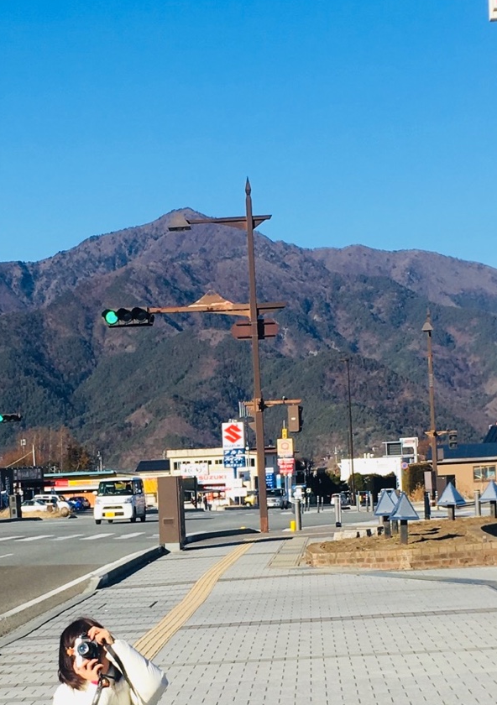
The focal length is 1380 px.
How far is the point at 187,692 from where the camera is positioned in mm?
10498

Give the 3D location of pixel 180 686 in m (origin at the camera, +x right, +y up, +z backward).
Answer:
(-0.54, -2.65, -10.87)

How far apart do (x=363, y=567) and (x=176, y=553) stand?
29.6 ft

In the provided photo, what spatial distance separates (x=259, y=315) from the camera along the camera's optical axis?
34634 millimetres

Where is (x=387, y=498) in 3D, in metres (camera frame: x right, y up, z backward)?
(2.53, -2.69, -25.17)

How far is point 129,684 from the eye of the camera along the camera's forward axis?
571 cm

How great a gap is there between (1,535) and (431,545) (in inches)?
1051

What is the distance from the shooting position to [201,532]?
40.0m

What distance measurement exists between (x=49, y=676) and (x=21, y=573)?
14958 millimetres

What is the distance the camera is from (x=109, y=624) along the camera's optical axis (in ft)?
51.3

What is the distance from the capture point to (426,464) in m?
77.9

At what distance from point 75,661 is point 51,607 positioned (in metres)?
13.1

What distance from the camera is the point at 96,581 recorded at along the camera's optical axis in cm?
2134

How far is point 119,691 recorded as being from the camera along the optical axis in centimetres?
569

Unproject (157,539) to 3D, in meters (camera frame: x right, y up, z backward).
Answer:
(-2.58, -5.30, -38.92)

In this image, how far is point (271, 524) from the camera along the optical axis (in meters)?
47.6

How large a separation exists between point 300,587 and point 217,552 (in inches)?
411

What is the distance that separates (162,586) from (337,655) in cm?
916
